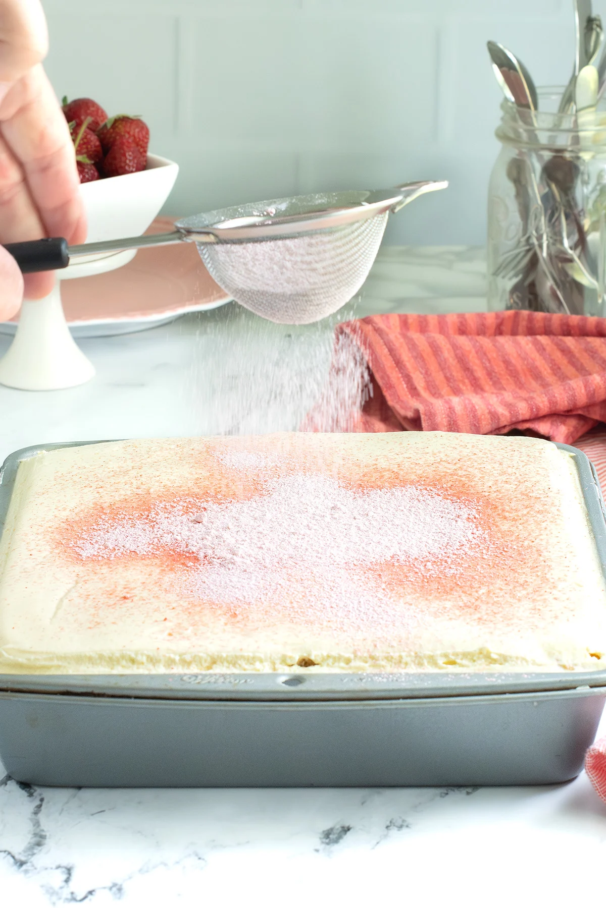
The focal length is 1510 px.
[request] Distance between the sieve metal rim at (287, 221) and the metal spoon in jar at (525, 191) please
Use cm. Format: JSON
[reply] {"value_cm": 18.9}
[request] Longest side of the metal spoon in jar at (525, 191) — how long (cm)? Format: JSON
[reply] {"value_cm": 14.4}
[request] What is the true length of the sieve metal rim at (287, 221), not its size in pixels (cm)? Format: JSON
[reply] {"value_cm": 10.3}
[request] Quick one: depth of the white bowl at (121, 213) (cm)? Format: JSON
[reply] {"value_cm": 81.2}
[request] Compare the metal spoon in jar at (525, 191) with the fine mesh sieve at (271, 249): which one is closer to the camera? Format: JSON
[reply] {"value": "fine mesh sieve"}
